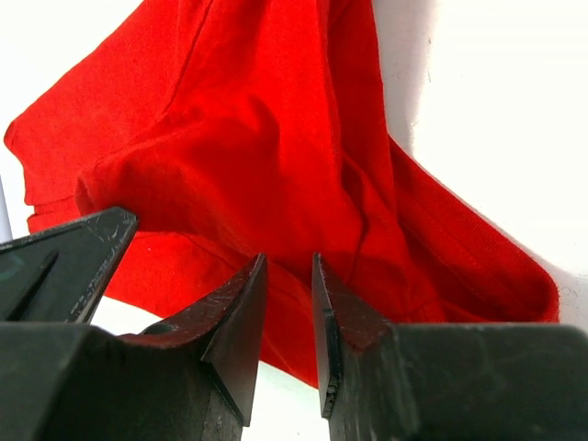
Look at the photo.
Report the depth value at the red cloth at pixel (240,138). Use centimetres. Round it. 17
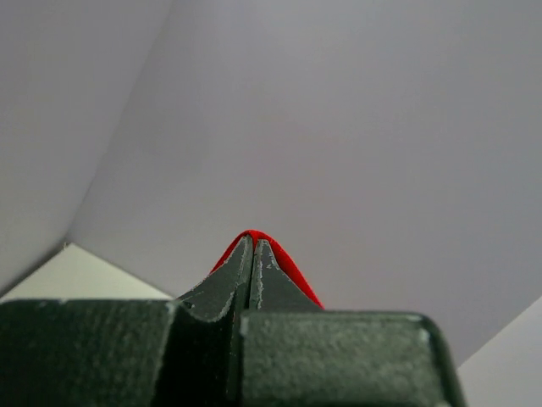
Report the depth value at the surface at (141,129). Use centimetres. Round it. 79
